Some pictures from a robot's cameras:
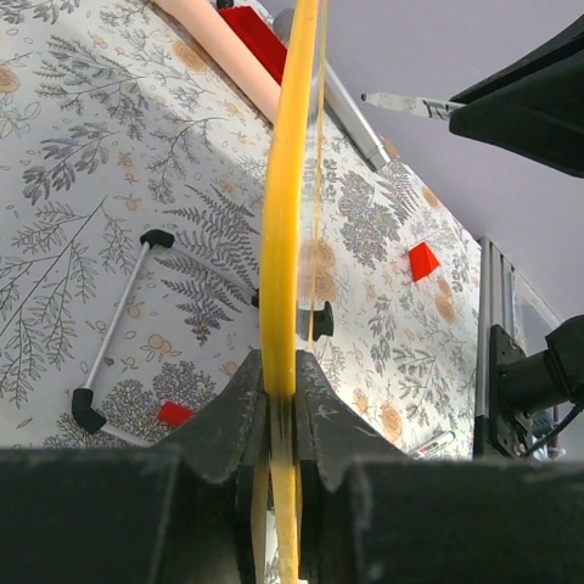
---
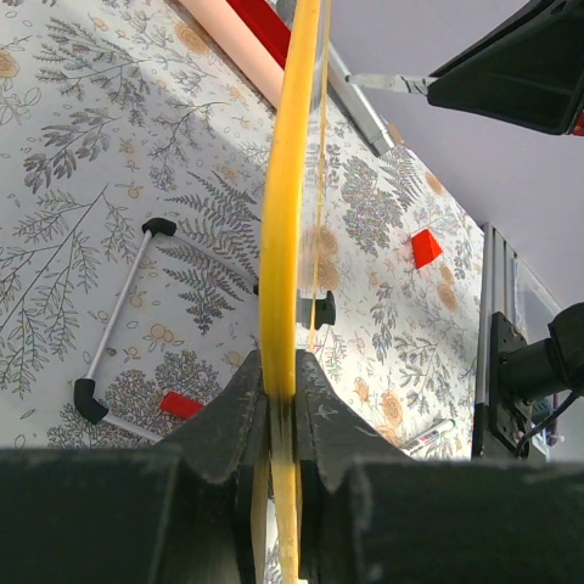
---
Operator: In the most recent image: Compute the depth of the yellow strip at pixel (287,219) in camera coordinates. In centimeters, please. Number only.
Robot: 9.3
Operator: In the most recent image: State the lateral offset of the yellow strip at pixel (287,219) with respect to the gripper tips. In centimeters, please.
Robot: right by 0.2
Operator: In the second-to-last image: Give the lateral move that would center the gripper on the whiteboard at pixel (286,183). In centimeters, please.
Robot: right by 0.2
